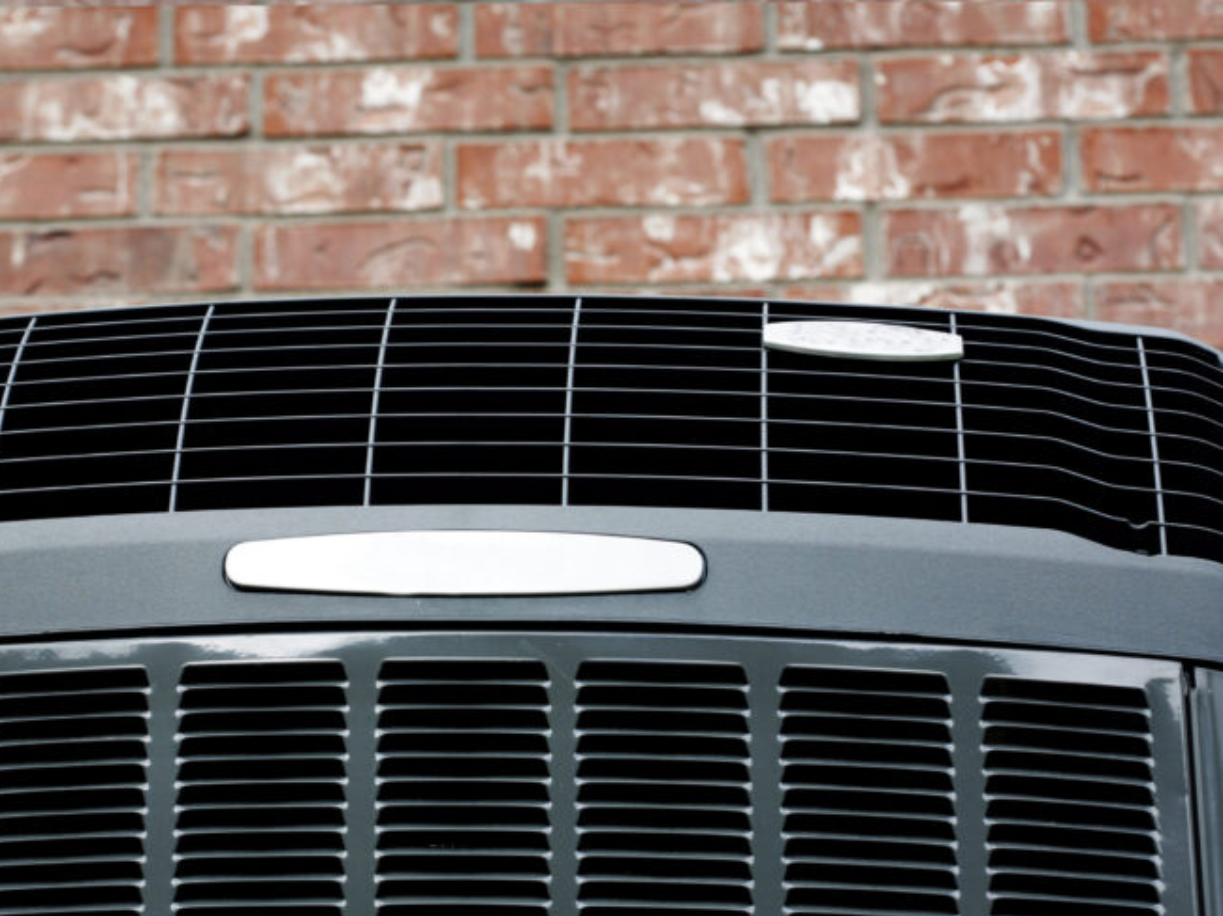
In the real world, how long is the silver oval badge at [862, 341] in m? Digits only. Answer: 0.09
Figure out whether the single red brick at [1033, 239] or the vertical grille bar at [1152, 441] is nearer the camera. Answer: vertical grille bar
Checking: how far is the silver oval badge at [862, 341] from my camera right now in m? Digits only. Answer: 1.37
The single red brick at [1033, 239] from the silver oval badge at [862, 341], distance in m? Digits only. Answer: 0.66
